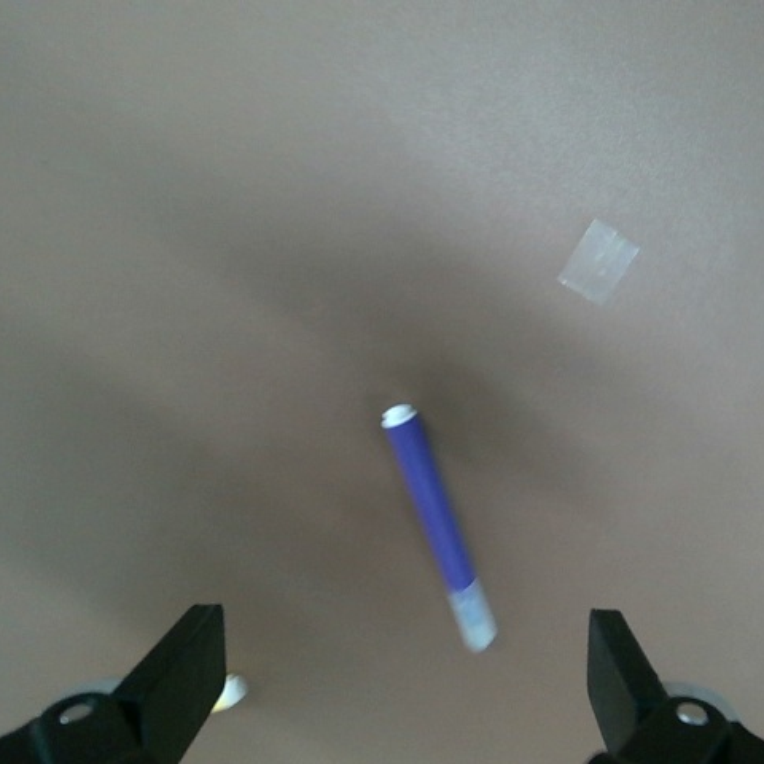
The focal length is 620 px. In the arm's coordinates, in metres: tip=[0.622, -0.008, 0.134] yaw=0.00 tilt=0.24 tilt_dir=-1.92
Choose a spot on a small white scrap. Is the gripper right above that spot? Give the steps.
Small white scrap: at (604, 255)
Spot straight below the gripper: (449, 433)
Error right in the picture ≈ 0.067 m
Error up in the picture ≈ 0.083 m
Picture right, in the arm's axes = (cos(yaw), sin(yaw)) = (cos(0.00), sin(0.00)) = (1.000, 0.000)
Picture up, in the arm's axes = (-sin(yaw), cos(yaw)) = (0.000, 1.000)
Move = error right × picture right + error up × picture up = 0.067 × (1.000, 0.000) + 0.083 × (0.000, 1.000) = (0.067, 0.083) m
New position = tip + move = (0.622, -0.008) + (0.067, 0.083) = (0.689, 0.075) m
Distance to move = √(0.067² + 0.083²) = 0.107 m
Lined up (within 0.02 m)? 0.107 ≥ 0.02, so no
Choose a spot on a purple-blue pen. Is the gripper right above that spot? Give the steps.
Purple-blue pen: at (401, 422)
Spot straight below the gripper: (449, 433)
Error right in the picture ≈ -0.021 m
Error up in the picture ≈ 0.008 m
Picture right, in the arm's axes = (cos(yaw), sin(yaw)) = (cos(0.00), sin(0.00)) = (1.000, 0.000)
Picture up, in the arm's axes = (-sin(yaw), cos(yaw)) = (0.000, 1.000)
Move = error right × picture right + error up × picture up = -0.021 × (1.000, 0.000) + 0.008 × (0.000, 1.000) = (-0.021, 0.008) m
New position = tip + move = (0.622, -0.008) + (-0.021, 0.008) = (0.601, 0.000) m
Distance to move = √((-0.021)² + 0.008²) = 0.022 m
Lined up (within 0.02 m)? 0.022 ≥ 0.02, so no
